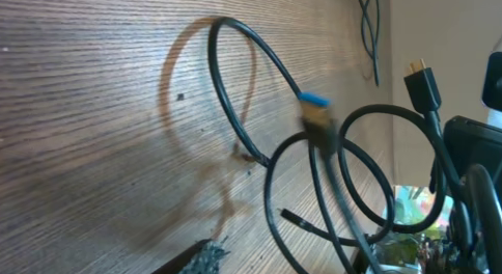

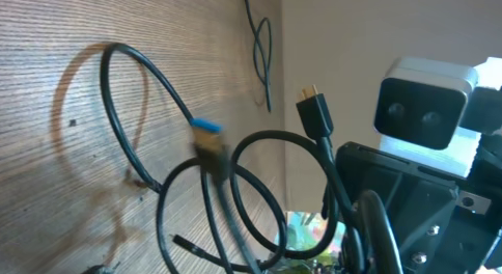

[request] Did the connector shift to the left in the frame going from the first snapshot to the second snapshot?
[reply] Yes.
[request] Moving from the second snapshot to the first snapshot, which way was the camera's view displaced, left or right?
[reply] Left.
